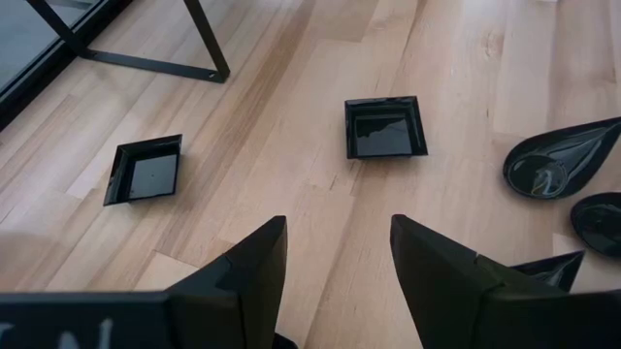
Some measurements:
Am I to the right of the rounded mini plate at <596, 211>, meaning I should slide left? Return JSON. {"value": false}
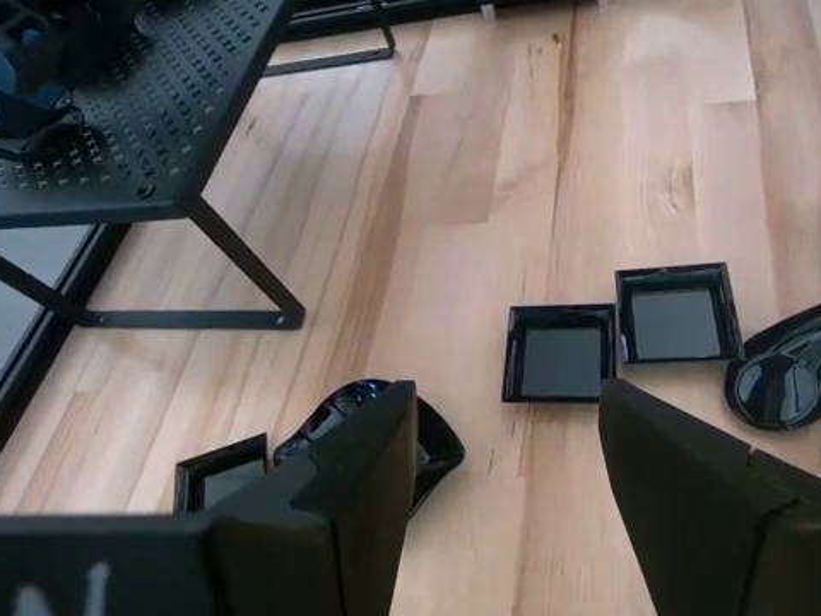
Am I to the right of the dark wedge-shaped teardrop plate at <787, 384>, meaning I should slide left? Return JSON. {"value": false}
